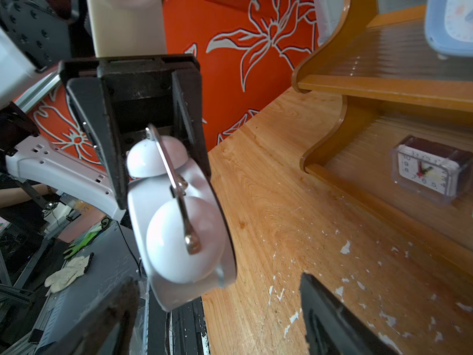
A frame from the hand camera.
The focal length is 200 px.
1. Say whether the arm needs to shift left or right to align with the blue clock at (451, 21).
right
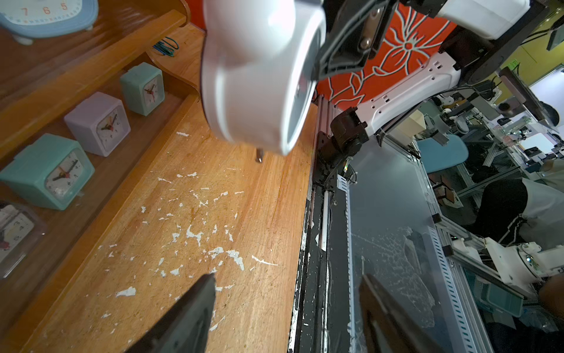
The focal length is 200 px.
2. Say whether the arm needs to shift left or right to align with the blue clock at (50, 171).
left
